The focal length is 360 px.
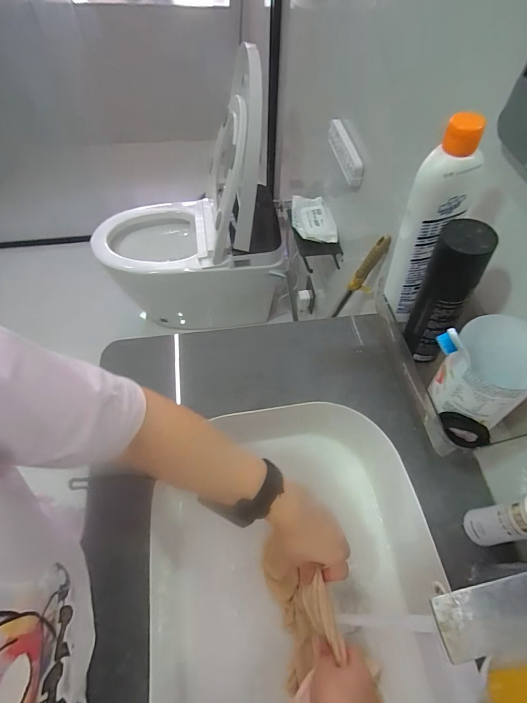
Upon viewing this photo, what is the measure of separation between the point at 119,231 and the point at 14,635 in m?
1.455

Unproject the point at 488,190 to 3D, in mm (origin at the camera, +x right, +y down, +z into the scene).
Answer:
(250, -180, 388)

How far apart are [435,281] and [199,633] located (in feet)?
1.655

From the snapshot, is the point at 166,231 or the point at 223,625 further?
the point at 166,231

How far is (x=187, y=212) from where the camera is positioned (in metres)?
1.466

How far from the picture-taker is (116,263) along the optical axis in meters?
1.306

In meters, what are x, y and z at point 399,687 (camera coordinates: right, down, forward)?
(0.174, 0.426, 0.449)

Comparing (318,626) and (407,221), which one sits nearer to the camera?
(407,221)

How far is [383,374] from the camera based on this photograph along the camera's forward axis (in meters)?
0.541

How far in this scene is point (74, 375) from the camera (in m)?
0.262

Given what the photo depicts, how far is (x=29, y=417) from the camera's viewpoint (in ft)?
0.777

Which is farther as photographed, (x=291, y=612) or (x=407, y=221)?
(x=291, y=612)

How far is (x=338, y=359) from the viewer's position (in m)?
0.559

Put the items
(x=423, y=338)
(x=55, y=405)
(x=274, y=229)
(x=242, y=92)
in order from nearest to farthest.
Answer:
(x=55, y=405)
(x=423, y=338)
(x=242, y=92)
(x=274, y=229)

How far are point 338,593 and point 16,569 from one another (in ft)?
1.284

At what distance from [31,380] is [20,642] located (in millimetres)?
151

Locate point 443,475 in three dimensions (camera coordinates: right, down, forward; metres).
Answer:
(0.237, 0.162, 0.462)

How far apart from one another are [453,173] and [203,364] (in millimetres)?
389

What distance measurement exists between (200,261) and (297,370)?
2.834 ft

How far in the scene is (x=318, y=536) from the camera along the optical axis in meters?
0.398

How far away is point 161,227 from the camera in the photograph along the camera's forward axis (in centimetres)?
146.7

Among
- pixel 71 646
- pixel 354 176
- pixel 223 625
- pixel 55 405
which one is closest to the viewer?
pixel 55 405

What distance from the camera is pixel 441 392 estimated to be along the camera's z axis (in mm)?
381
